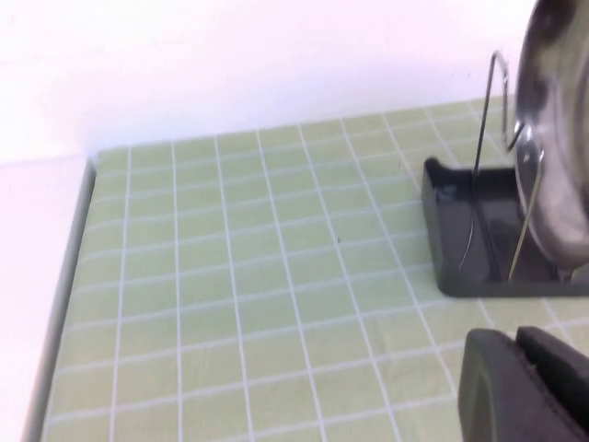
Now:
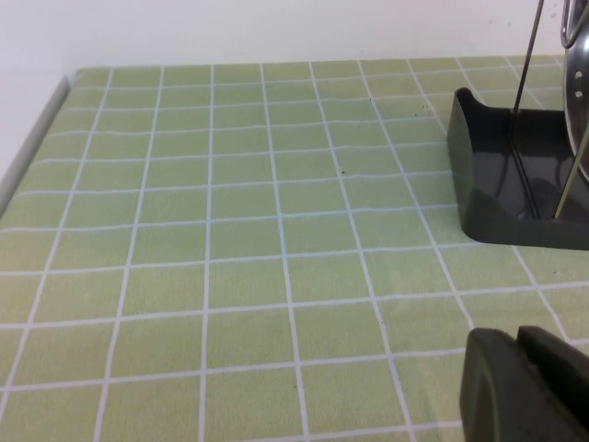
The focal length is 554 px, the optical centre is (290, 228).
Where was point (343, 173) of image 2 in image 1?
[339, 241]
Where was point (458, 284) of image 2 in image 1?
[437, 340]
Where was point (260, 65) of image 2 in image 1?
[257, 132]
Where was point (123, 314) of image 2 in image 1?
[183, 392]
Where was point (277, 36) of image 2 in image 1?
[269, 107]
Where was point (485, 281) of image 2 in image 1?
[458, 334]
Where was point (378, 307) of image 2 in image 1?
[377, 366]
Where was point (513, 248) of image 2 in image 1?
[479, 301]
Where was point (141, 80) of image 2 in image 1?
[156, 159]
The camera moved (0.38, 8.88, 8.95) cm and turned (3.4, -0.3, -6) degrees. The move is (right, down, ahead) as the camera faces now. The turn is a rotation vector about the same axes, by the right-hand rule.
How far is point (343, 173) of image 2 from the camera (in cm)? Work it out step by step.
In image 1: (339, 241)
Lens distortion: small
Corrected for the turn = (339, 241) rotated by (-3.4, 0.3, 6) degrees = (339, 279)
Parallax in y = 279 - 173 = 106 px
Pixels from centre = 279 - 228 = 51 px
Depth = (focal length * move down - pixels from centre * move ahead) / parallax = (554 * 8.88 - 51 * 8.95) / 106 = (4919.52 - 456.45) / 106 = 4463.07 / 106 = 42.1 cm
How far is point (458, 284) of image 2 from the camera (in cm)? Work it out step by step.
In image 1: (437, 340)
Lens distortion: small
Corrected for the turn = (437, 340) rotated by (-3.4, 0.3, 6) degrees = (428, 390)
Parallax in y = 390 - 284 = 106 px
Pixels from centre = 390 - 228 = 162 px
Depth = (focal length * move down - pixels from centre * move ahead) / parallax = (554 * 8.88 - 162 * 8.95) / 106 = (4919.52 - 1449.9) / 106 = 3469.62 / 106 = 32.7 cm
